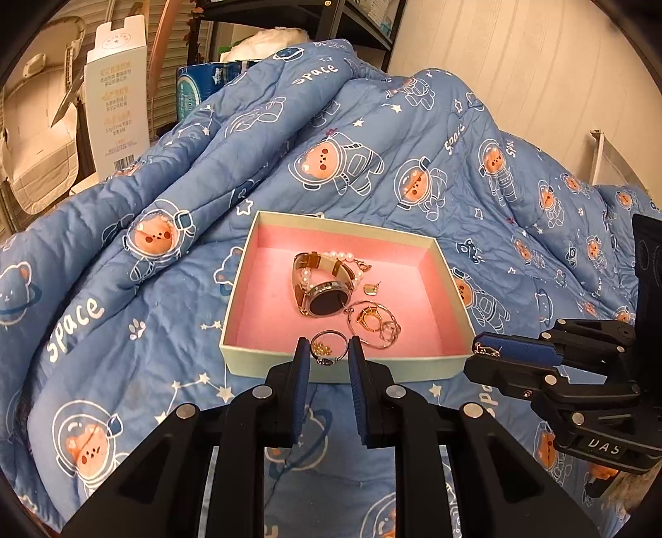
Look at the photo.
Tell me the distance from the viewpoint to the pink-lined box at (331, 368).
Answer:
16.7cm
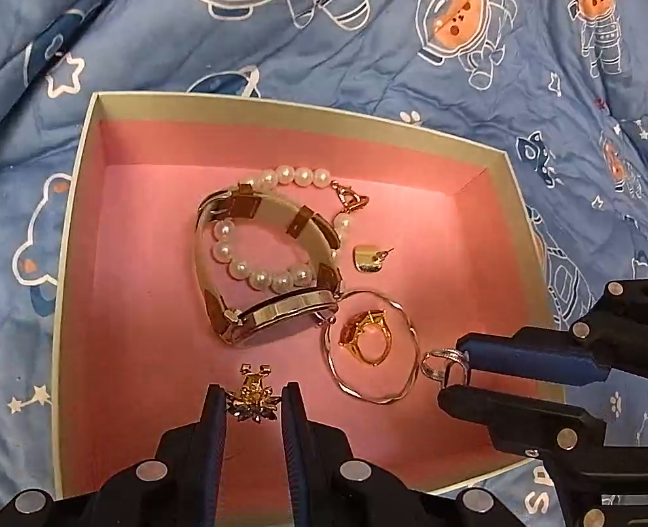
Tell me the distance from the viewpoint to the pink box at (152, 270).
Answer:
15.3cm
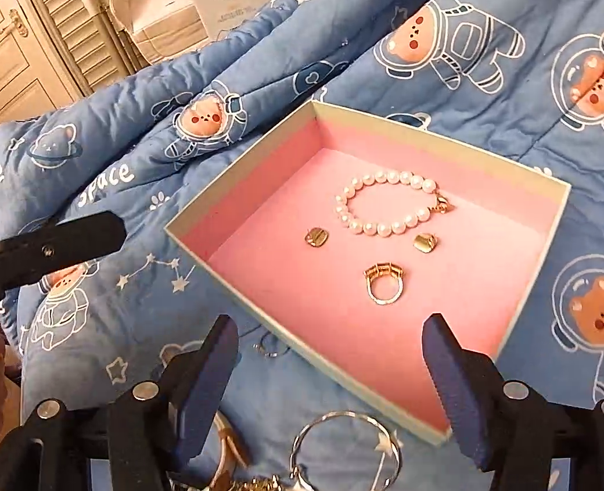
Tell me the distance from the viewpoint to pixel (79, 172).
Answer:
30.1cm
